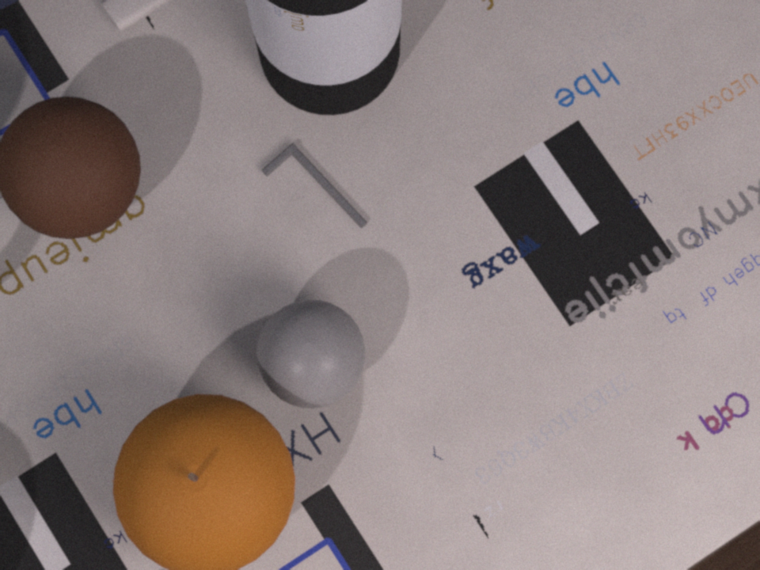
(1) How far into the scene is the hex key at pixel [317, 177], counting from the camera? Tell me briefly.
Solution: Depth: 65.2 centimetres.
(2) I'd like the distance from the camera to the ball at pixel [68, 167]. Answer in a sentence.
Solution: The camera is 59.9 centimetres from the ball at pixel [68, 167].
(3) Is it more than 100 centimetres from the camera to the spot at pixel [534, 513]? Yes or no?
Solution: No
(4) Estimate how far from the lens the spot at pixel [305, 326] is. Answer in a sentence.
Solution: I'd estimate 60.1 centimetres.
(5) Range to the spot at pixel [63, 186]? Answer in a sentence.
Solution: I'd say 60.0 centimetres.
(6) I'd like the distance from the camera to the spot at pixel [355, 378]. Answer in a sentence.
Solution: It's about 61.2 centimetres away.
